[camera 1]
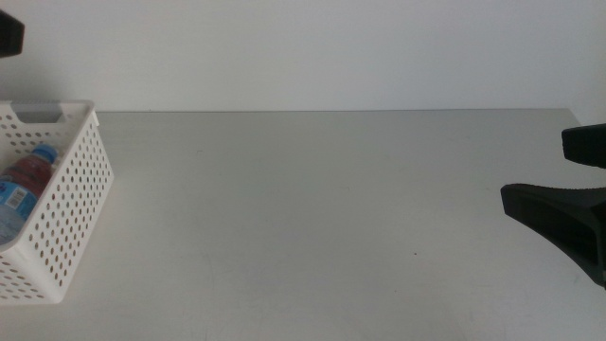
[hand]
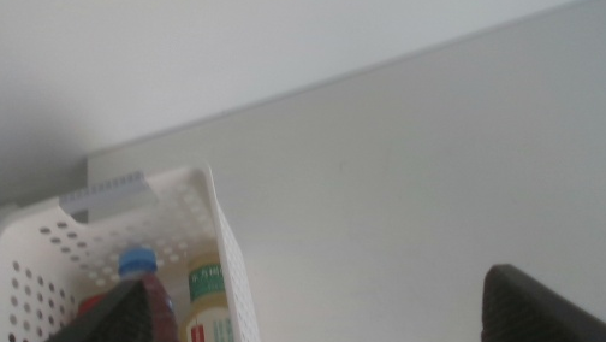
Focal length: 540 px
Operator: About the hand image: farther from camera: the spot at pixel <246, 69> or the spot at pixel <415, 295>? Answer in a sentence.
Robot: My answer is the spot at pixel <246, 69>.
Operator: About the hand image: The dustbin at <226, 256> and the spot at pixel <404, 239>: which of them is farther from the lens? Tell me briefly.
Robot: Looks like the spot at pixel <404, 239>.
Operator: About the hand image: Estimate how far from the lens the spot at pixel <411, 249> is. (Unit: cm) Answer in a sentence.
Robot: The camera is 53.0 centimetres from the spot at pixel <411, 249>.
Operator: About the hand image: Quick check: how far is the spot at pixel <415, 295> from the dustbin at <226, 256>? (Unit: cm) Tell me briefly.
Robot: Somewhere around 20.0 centimetres.
